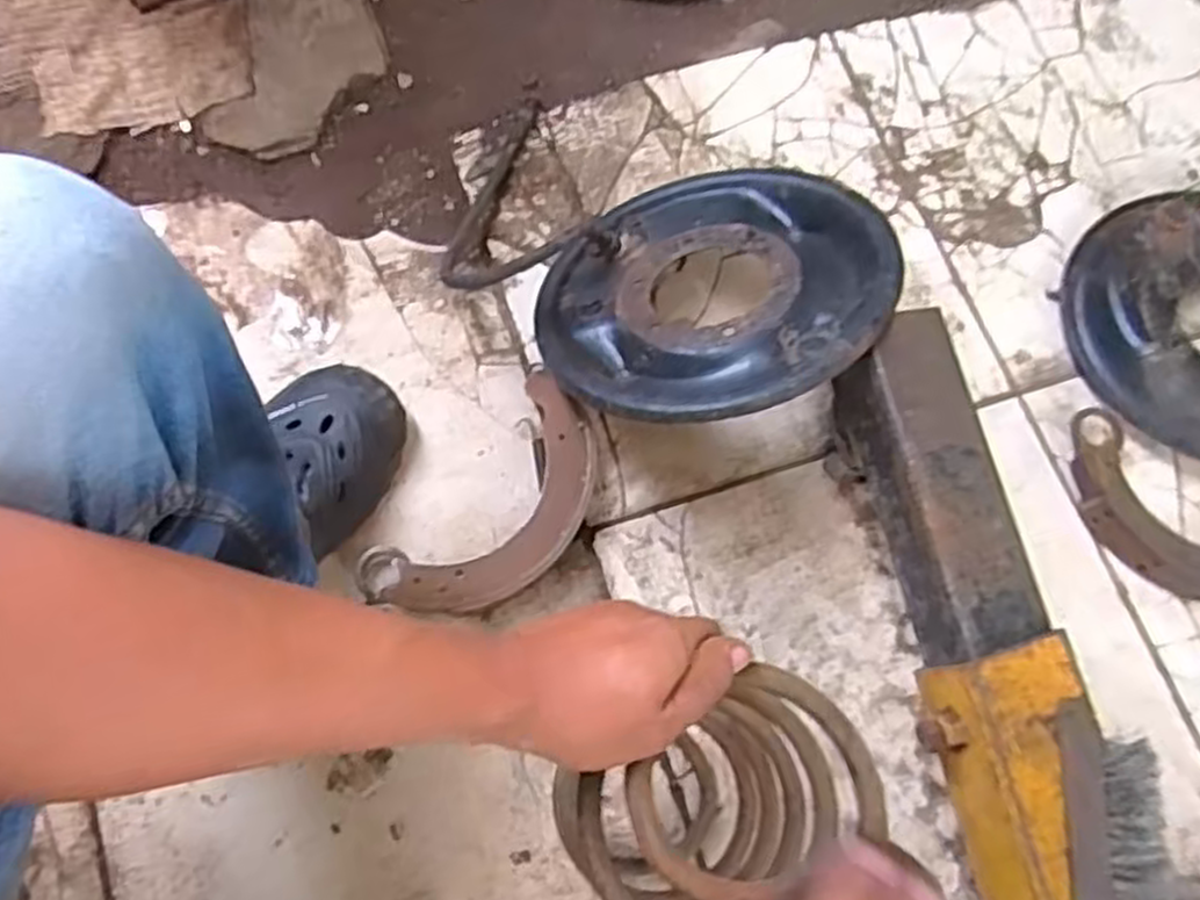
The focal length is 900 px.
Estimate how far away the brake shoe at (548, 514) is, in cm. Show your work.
Edge pixels: (569, 397), (378, 604)
Real span across the line of sight ≈ 22.6 cm
Apparent span = √((569 - 378)² + (604 - 397)²) = 282 px
Distance from the camera = focal length × real span / apparent span = 900 × 22.6 / 282 = 72.1 cm
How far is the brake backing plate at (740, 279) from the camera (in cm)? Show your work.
Edge pixels: (537, 350), (901, 246)
Real span across the line of sight ≈ 29.4 cm
Apparent span = √((901 - 537)² + (350 - 246)²) = 379 px
Distance from the camera = focal length × real span / apparent span = 900 × 29.4 / 379 = 69.8 cm
